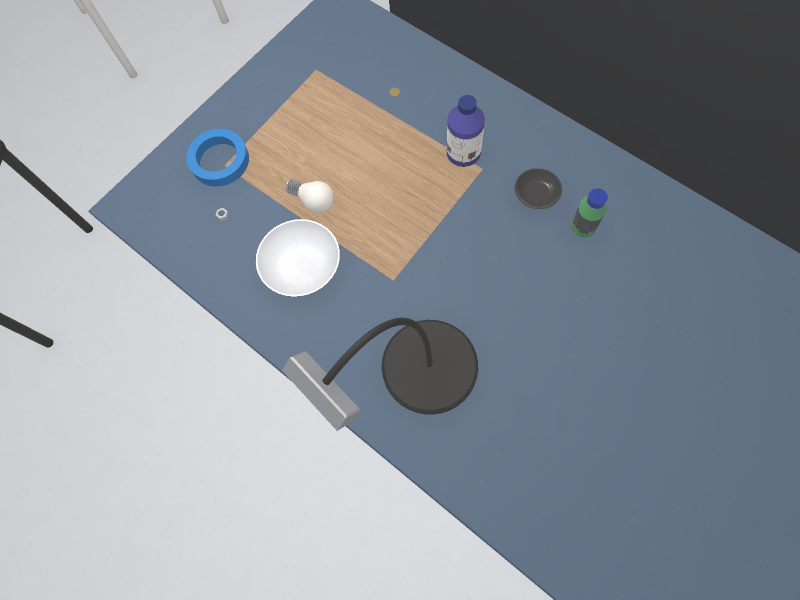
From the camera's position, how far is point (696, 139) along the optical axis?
1.241 m

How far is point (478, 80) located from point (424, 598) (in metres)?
1.223

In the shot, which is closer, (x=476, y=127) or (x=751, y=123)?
(x=476, y=127)

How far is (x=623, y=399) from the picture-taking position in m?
0.978

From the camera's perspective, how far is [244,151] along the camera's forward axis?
3.767 feet

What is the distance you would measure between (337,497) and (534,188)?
0.988 metres

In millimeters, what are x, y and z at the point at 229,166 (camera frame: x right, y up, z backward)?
(-311, 243, -1138)

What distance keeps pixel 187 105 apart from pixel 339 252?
137.7cm

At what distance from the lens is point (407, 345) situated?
100.8 centimetres

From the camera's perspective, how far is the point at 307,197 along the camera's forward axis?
3.544 ft

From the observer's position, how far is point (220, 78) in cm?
216.7

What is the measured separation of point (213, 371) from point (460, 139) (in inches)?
42.55

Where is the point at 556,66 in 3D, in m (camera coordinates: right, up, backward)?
(0.336, 0.502, -1.341)

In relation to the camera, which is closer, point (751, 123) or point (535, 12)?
point (751, 123)

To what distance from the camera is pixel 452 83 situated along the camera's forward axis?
1210mm

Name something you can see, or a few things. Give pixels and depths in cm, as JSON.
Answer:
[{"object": "bulb", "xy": [312, 194], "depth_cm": 107.6}]

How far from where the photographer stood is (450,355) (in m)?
0.999

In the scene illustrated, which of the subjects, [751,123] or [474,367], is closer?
[474,367]
